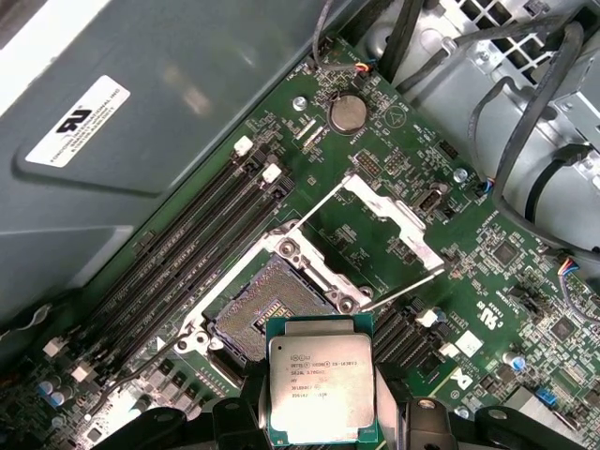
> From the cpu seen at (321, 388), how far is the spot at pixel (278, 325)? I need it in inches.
About 1.1 inches, straight-line.
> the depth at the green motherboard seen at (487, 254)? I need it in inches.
About 8.5 inches.
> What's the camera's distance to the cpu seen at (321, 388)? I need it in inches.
Somewhere near 5.7 inches.
